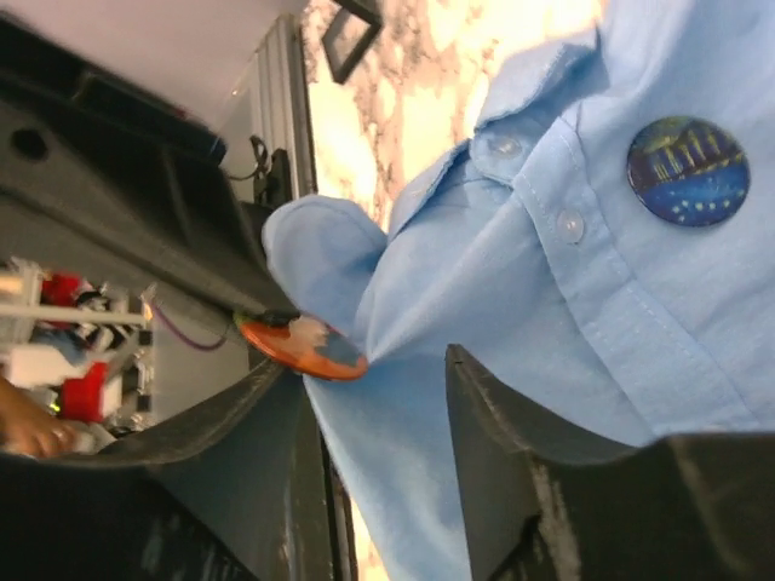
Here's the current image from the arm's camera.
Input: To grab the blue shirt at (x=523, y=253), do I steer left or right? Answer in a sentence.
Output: With the gripper as reference, the blue shirt at (x=523, y=253) sits to the right.
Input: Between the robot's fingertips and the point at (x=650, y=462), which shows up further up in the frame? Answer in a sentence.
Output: The robot's fingertips are further up in the frame.
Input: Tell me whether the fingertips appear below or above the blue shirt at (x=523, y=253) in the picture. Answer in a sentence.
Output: The fingertips appear below the blue shirt at (x=523, y=253) in the picture.
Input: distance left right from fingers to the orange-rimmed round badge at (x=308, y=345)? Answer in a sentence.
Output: In the left-right direction, the orange-rimmed round badge at (x=308, y=345) is displaced from the claw by 1.7 centimeters to the left.
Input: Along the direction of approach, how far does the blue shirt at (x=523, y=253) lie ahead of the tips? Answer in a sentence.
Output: The approach-axis offset between the TCP and the blue shirt at (x=523, y=253) is 6.7 centimeters.
